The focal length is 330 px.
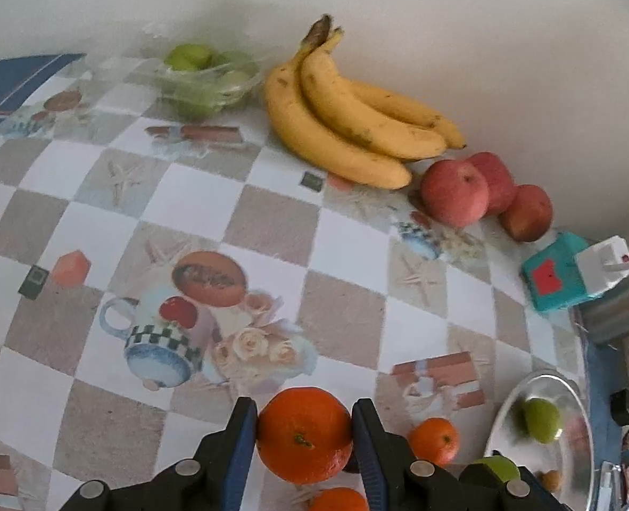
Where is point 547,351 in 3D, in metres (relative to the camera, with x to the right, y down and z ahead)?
(0.284, 0.099, 0.309)

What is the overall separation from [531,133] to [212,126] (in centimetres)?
39.5

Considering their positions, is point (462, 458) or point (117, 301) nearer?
point (117, 301)

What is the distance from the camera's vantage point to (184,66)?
0.30 metres

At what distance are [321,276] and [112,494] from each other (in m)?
0.20

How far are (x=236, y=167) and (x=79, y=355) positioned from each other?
7.57 inches

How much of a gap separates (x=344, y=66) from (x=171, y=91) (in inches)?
7.65

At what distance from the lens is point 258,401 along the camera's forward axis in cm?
18.5

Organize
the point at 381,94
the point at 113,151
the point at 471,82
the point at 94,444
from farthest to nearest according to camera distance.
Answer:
the point at 471,82 → the point at 381,94 → the point at 113,151 → the point at 94,444

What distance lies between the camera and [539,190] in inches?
13.96

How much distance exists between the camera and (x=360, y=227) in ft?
0.92

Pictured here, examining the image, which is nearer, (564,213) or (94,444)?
(94,444)

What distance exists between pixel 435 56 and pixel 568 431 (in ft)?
1.49

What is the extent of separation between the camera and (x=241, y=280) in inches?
8.71

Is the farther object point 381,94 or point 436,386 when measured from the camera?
point 381,94

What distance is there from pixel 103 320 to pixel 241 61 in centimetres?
28.0

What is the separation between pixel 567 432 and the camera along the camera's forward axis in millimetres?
252

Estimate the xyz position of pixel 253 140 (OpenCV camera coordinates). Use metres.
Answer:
(-0.057, -0.113, 0.301)

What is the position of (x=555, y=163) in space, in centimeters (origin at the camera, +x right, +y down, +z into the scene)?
(34.9, -15.5, 37.2)

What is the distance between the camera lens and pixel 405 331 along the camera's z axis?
0.804 feet

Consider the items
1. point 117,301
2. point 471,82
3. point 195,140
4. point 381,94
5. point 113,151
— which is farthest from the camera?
point 471,82

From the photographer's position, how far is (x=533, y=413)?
0.772ft

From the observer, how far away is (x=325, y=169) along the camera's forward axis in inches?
12.12
